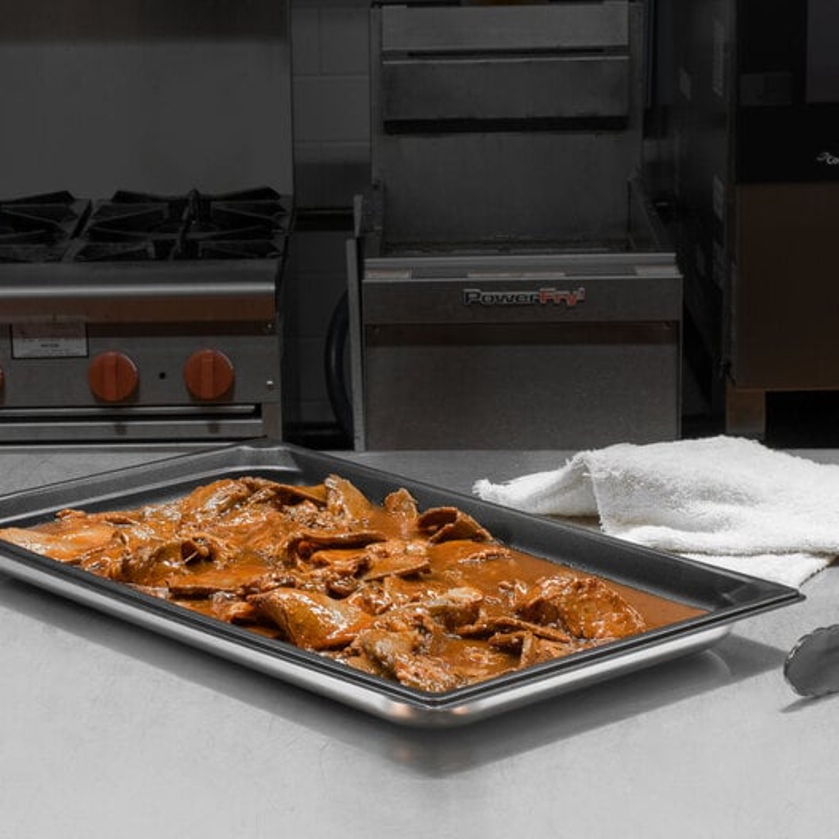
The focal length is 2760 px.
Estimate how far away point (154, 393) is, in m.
3.08
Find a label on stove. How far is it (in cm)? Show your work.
Position in the image: (50, 339)
Edges: (11, 340), (86, 337)
Apparent size = √((86 − 11)² + (340 − 337)²) = 75 px
Real size ≈ 8.3 cm
Distance = focal length × real size / apparent size = 2760 × 8.3 / 75 = 305.4 cm
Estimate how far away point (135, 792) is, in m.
1.73
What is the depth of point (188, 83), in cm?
347.1
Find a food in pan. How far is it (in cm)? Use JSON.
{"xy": [355, 580], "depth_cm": 194.2}
